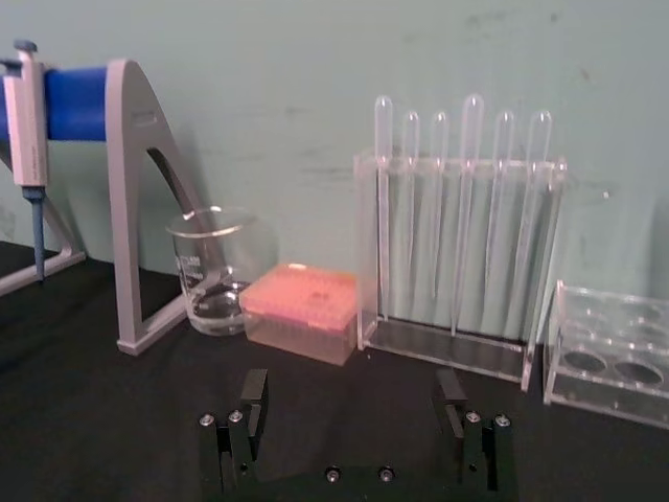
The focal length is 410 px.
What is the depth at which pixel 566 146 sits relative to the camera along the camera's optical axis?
1.066ft

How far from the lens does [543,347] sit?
38.7 centimetres

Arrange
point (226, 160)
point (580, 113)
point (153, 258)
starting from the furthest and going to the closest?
point (153, 258), point (226, 160), point (580, 113)

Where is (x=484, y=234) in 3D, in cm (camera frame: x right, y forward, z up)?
(13.9, 37.5, 1.5)

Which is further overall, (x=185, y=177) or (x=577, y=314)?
(x=185, y=177)

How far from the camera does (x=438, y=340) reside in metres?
0.410

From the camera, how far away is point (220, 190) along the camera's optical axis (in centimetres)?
49.1

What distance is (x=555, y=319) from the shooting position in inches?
13.63

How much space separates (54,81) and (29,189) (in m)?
0.110

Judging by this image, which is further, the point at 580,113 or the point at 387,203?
the point at 387,203

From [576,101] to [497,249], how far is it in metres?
0.134

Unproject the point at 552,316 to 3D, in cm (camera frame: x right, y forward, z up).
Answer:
(19.3, 35.8, -5.7)

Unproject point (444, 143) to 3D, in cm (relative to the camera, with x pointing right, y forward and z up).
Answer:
(9.6, 34.9, 9.1)

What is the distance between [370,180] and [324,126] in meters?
0.070

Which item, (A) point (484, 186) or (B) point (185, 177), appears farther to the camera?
(B) point (185, 177)

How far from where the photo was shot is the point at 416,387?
351mm

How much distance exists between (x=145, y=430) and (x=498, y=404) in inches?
11.00

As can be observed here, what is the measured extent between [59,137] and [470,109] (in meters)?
0.396

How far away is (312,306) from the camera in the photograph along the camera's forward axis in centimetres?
38.5

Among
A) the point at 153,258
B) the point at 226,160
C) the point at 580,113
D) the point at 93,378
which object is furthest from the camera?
the point at 153,258

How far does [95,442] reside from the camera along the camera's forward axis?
31.1 cm

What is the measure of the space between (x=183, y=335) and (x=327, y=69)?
0.306 m

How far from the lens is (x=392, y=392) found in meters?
0.346
